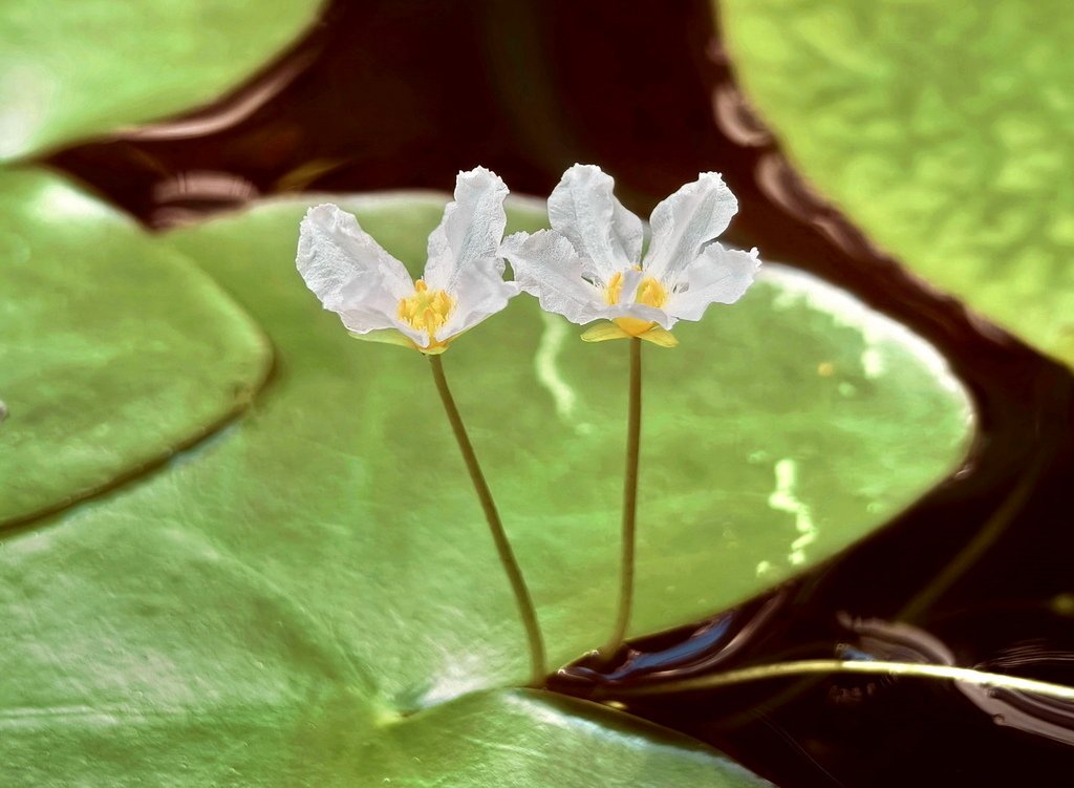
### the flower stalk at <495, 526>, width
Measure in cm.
about 0.1 centimeters

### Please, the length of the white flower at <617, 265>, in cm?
about 1.7 centimeters

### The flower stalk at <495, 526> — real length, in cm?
about 2.5 centimeters

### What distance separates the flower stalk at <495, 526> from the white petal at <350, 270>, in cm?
about 2.2 centimeters

